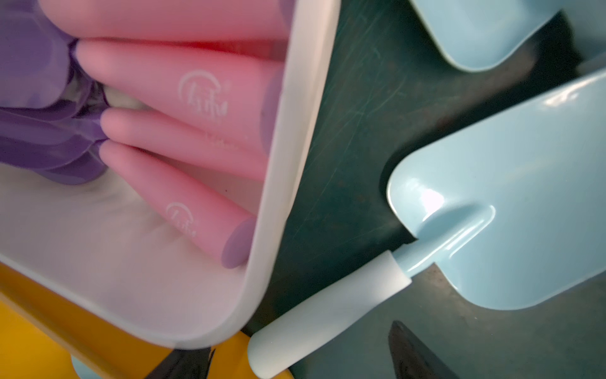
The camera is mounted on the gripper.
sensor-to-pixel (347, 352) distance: 144 mm
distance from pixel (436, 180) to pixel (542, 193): 38 mm
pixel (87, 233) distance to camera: 107 mm
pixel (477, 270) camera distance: 100 mm
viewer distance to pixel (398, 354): 83 mm
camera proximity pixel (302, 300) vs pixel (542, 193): pixel (542, 193)
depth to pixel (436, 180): 93 mm
